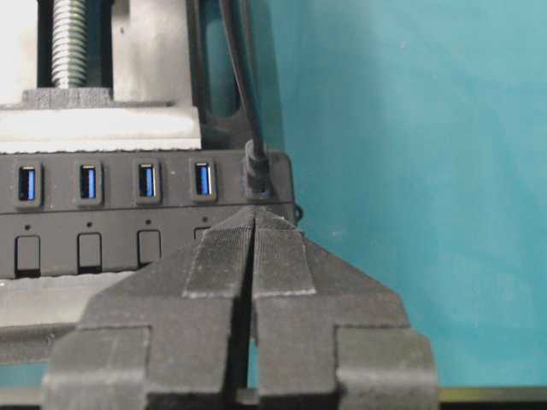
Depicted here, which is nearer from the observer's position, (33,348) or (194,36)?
(33,348)

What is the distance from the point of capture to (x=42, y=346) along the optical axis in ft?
0.662

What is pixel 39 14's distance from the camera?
244 mm

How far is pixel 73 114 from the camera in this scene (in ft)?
0.685

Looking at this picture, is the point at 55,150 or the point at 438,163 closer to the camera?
the point at 55,150

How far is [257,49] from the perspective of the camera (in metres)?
0.288

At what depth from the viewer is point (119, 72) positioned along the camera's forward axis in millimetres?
240

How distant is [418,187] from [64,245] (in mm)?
177

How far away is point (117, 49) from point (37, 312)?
0.119 m

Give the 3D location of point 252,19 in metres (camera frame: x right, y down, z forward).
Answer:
(-0.010, -0.100, 0.291)

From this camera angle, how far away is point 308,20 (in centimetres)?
29.7

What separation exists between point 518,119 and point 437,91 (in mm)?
49

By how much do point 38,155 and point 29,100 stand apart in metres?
0.028

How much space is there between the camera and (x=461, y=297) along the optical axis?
0.279 meters

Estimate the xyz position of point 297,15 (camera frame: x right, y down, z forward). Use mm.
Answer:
(14, -104, 296)

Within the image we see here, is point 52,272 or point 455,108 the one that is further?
point 455,108

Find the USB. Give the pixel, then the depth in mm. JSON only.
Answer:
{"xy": [256, 174], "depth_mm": 196}

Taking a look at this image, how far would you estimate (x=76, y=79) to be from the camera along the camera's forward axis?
22.4 cm
